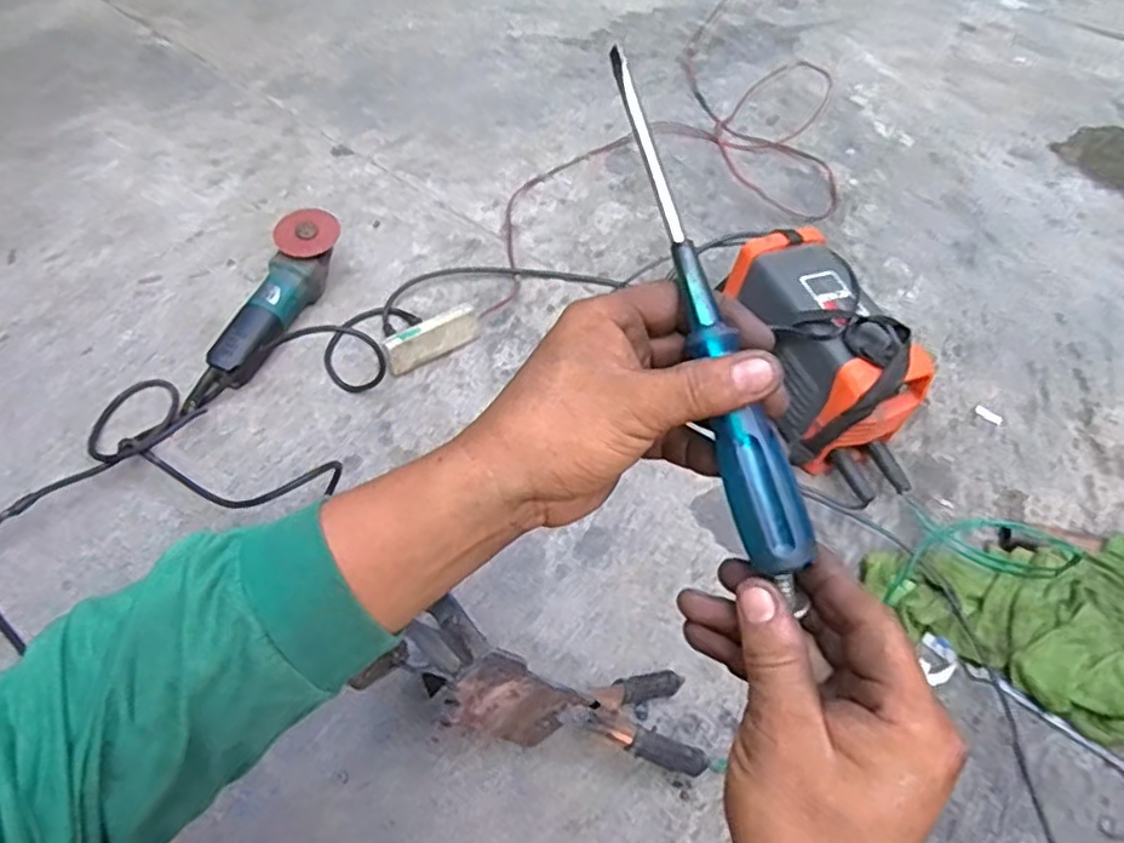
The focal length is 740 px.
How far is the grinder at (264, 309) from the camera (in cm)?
96.0
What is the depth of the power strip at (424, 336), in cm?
95.7
